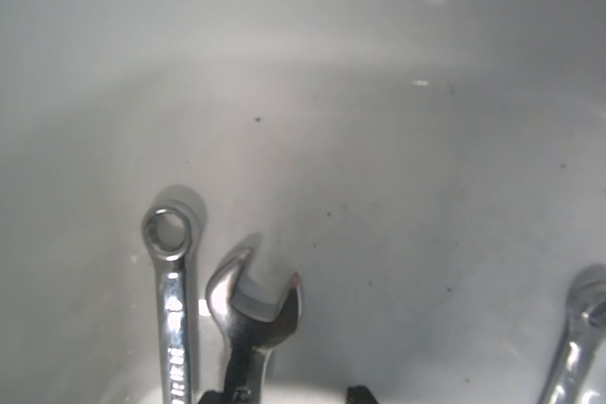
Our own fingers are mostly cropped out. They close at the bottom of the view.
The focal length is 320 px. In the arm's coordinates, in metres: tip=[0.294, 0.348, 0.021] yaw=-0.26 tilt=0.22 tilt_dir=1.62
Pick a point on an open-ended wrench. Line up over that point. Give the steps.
Open-ended wrench: pixel (252, 334)
Spot straight below the gripper: (280, 386)
Error right in the image ≈ -0.009 m
Error up in the image ≈ 0.020 m
Image right, in the arm's axes = (cos(yaw), sin(yaw)) = (cos(-0.26), sin(-0.26)) = (0.966, -0.257)
Image up, in the arm's axes = (-sin(yaw), cos(yaw)) = (0.257, 0.966)
Move = error right × image right + error up × image up = -0.009 × (0.966, -0.257) + 0.020 × (0.257, 0.966) = (-0.004, 0.022) m
New position = tip + move = (0.294, 0.348) + (-0.004, 0.022) = (0.290, 0.370) m
Distance to move = √((-0.004)² + 0.022²) = 0.022 m
Lined up already (within 0.02 m)? 0.022 ≥ 0.02, so no
